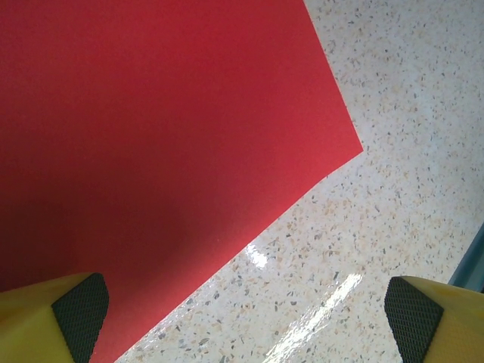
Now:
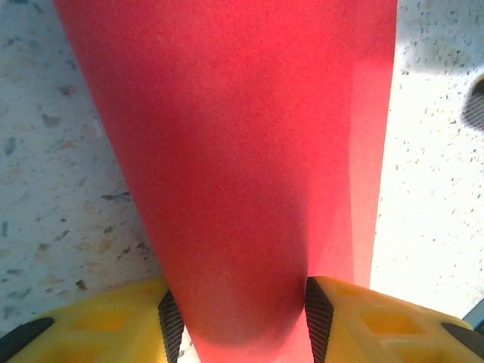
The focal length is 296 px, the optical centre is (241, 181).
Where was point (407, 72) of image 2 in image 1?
out of view
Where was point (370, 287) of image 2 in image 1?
[341, 173]
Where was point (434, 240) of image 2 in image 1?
[389, 133]
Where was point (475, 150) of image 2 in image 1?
[386, 50]
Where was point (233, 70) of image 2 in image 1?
out of view
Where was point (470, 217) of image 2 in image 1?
[418, 116]
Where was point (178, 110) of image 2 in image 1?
out of view
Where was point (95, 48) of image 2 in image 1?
out of view
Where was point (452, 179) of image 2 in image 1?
[377, 74]
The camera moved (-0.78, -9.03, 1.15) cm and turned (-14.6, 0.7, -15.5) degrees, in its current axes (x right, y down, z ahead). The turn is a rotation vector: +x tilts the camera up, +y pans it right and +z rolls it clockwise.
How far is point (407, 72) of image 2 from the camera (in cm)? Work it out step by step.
In image 1: out of view, so can't triangulate
Depth by eye ~ 11.3 cm
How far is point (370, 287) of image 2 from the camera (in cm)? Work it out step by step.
In image 1: (341, 173)
Lens distortion: small
With the camera's turn undone = (341, 173) rotated by (14.6, -0.7, 15.5) degrees = (349, 124)
Parallax in y = 124 - 287 = -163 px
Pixels from centre = 124 - 181 = -57 px
Depth = (focal length * move down - pixels from centre * move ahead) / parallax = (296 * (-9.03) - (-57) * 1.15) / (-163) = (-2672.88 - (-65.55)) / (-163) = -2607.33 / (-163) = 16.0 cm
